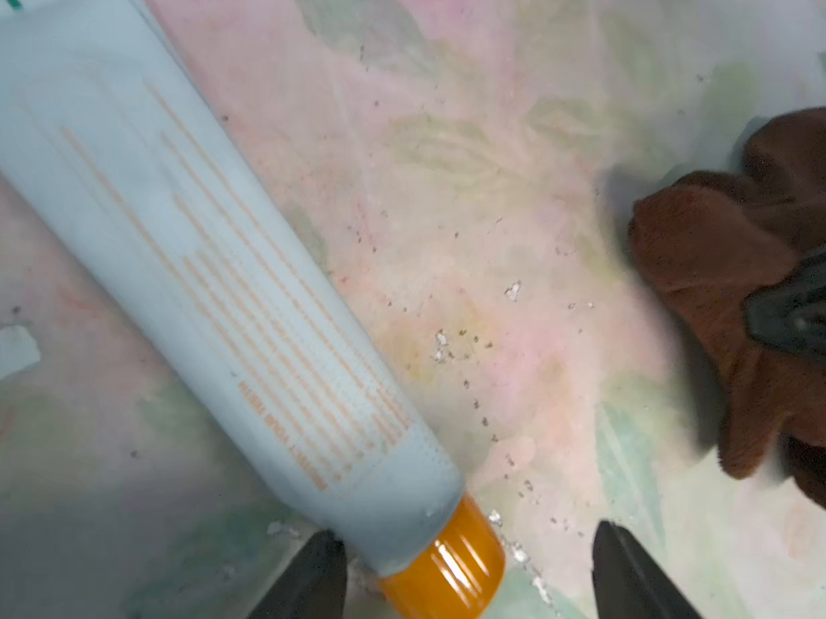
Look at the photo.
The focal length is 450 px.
Prompt: To push the toothpaste tube toward the gripper, which side of it should your hand go on, left or right, as seen from the camera? Answer in JSON.
Response: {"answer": "left"}

Prompt: To close the gap between the toothpaste tube and the orange cap at (445, 572) by moving only the orange cap at (445, 572), which way should the arm slide it in the image, right or left? Answer in JSON.
Response: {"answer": "left"}

Prompt: Viewing this photo on a small screen that starts at the top and scrolls down, which of the toothpaste tube or the orange cap at (445, 572) comes into view first? Answer in JSON.
Response: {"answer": "the toothpaste tube"}

